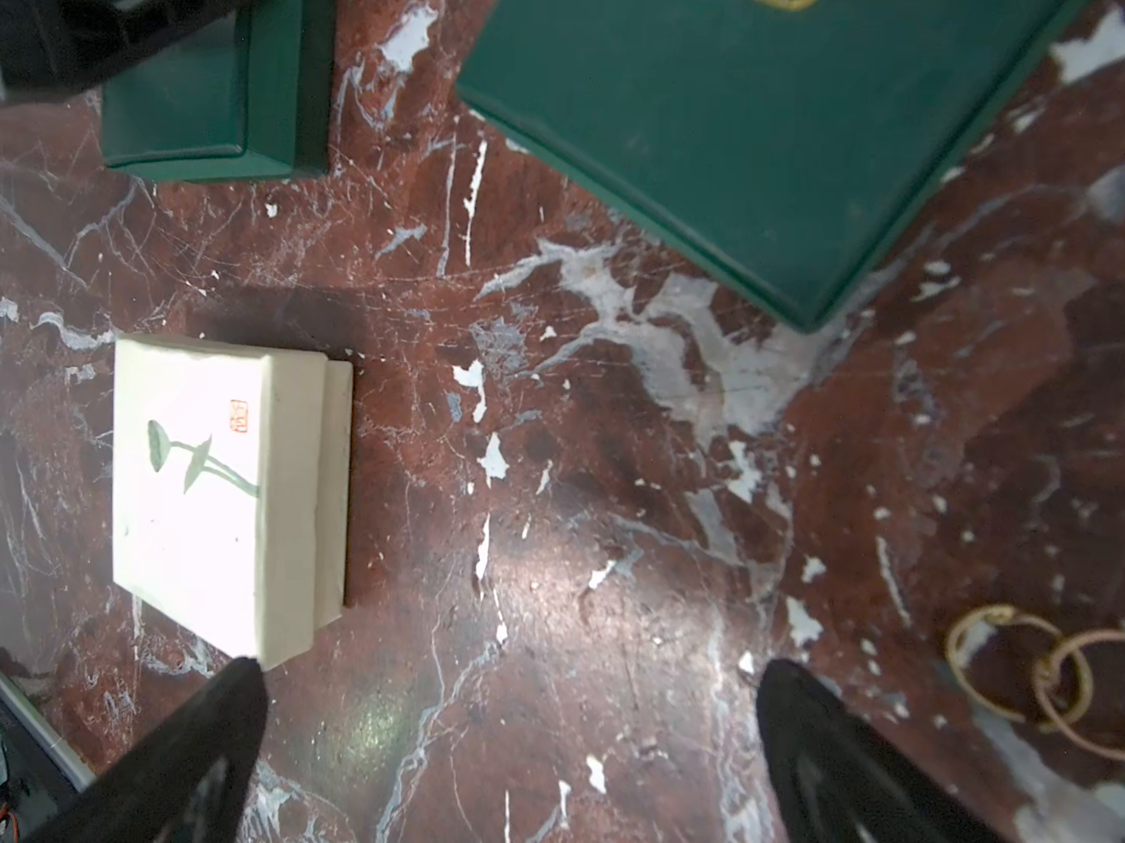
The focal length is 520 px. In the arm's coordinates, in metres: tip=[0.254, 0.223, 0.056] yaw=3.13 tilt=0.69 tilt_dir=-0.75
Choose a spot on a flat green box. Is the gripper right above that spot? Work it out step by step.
Flat green box: pixel (784, 97)
Spot straight below the gripper: (604, 590)
Error right in the image: about 0.043 m
Error up in the image: about 0.093 m
Image right, in the arm's axes = (cos(yaw), sin(yaw)) = (cos(3.13), sin(3.13)) = (-1.000, 0.012)
Image up, in the arm's axes = (-sin(yaw), cos(yaw)) = (-0.012, -1.000)
Move = error right * image right + error up * image up = 0.043 * (-1.000, 0.012) + 0.093 * (-0.012, -1.000) = (-0.044, -0.092) m
Goal = tip + move = (0.254, 0.223) + (-0.044, -0.092) = (0.210, 0.131) m
Length of the move = sqrt((-0.044)^2 + (-0.092)^2) = 0.102 m
Lined up (within 0.02 m)? 0.102 >= 0.02, so no
